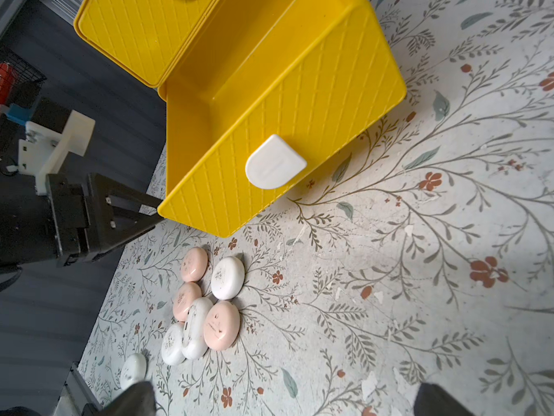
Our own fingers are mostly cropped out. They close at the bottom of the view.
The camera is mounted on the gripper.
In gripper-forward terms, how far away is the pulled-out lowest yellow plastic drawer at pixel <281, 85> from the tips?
Around 114 mm.
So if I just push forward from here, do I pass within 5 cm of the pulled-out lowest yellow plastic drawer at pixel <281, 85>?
No.
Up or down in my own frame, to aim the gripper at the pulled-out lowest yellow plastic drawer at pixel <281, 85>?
Up.
